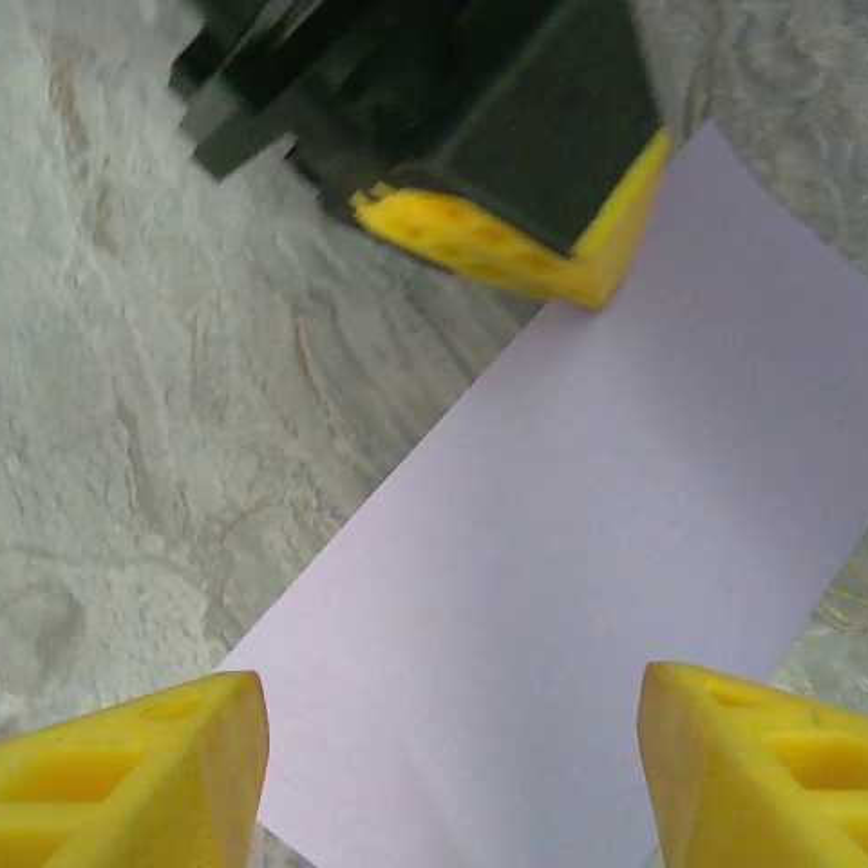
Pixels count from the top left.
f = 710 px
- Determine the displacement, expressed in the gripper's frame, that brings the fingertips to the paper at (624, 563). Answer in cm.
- right: 4.4 cm, down: 3.3 cm, forward: 7.7 cm
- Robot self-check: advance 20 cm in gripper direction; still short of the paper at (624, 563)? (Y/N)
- N
